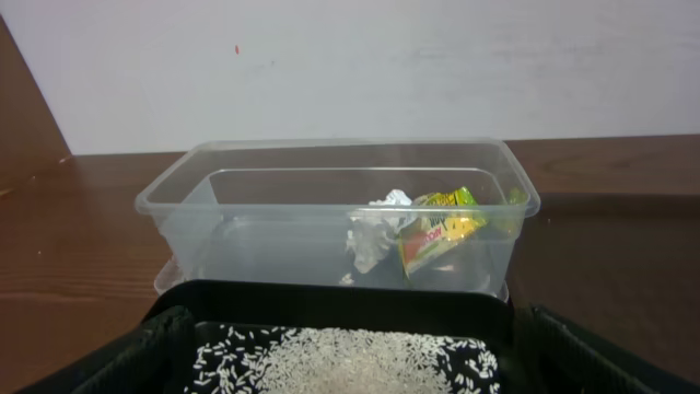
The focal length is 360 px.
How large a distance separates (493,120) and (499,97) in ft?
0.125

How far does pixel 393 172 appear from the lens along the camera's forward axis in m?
0.379

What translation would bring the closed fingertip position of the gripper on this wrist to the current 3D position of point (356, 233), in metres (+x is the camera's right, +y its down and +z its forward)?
(0.003, -0.006, 0.179)

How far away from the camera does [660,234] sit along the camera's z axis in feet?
1.212

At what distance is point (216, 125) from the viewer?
604mm

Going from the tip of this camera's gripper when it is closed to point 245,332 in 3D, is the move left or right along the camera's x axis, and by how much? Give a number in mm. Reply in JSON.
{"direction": "left", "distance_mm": 87}

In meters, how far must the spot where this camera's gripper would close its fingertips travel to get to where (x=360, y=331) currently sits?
0.204

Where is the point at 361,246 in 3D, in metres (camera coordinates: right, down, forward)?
(0.007, 0.039, 0.281)

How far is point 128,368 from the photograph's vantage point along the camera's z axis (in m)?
0.071

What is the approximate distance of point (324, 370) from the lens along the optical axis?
0.847 feet

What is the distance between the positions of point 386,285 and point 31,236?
1.453 ft

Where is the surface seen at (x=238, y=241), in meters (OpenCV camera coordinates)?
(-0.094, 0.036, 0.294)

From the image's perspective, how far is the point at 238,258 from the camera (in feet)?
1.006

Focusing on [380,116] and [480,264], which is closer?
[480,264]

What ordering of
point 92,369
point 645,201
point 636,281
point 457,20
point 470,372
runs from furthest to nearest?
point 457,20
point 645,201
point 636,281
point 470,372
point 92,369

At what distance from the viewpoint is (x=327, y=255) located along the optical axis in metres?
0.290

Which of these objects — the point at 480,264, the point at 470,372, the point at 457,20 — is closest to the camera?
the point at 470,372

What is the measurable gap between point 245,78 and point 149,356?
0.549 meters

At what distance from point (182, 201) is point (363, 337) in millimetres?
210

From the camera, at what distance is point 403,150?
1.202ft

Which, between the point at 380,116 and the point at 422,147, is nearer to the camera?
the point at 422,147

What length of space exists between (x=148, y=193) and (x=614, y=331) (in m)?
0.390

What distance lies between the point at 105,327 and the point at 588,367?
362 millimetres

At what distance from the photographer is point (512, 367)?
9.66 inches

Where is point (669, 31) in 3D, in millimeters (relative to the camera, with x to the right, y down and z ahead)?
(457, -240, 509)

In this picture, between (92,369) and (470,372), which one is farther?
(470,372)

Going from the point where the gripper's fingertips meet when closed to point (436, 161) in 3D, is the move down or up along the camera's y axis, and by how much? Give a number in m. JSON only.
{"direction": "up", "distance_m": 0.071}
